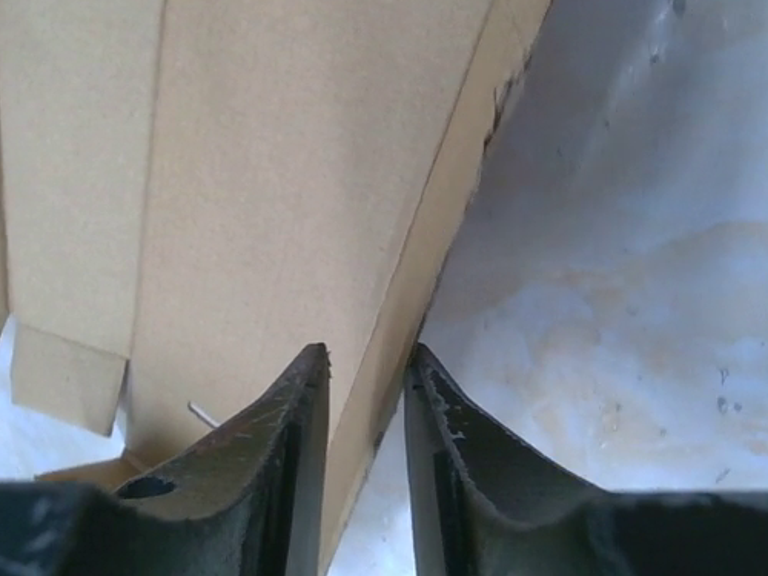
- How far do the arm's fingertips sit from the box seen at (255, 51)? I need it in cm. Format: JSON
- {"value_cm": 8.1}
